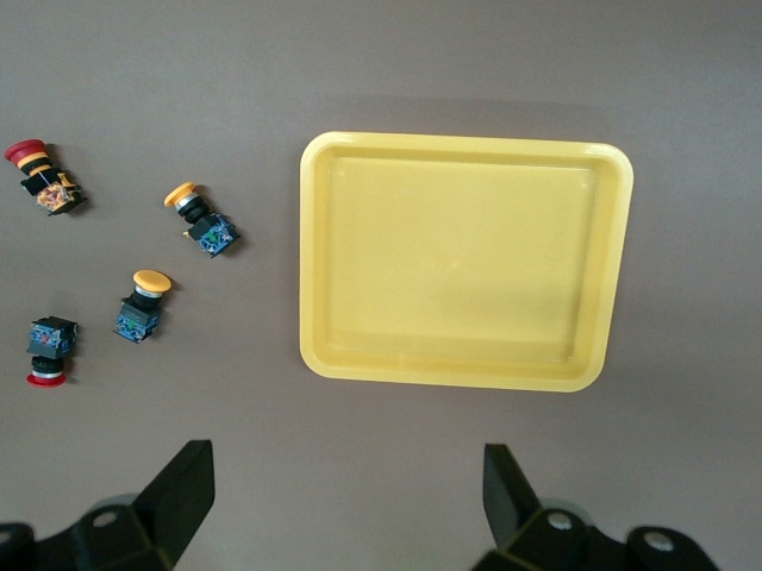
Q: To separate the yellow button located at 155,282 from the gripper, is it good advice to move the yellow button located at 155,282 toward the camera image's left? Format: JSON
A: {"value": "yes"}
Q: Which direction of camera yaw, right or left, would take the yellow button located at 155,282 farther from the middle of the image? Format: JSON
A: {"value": "right"}
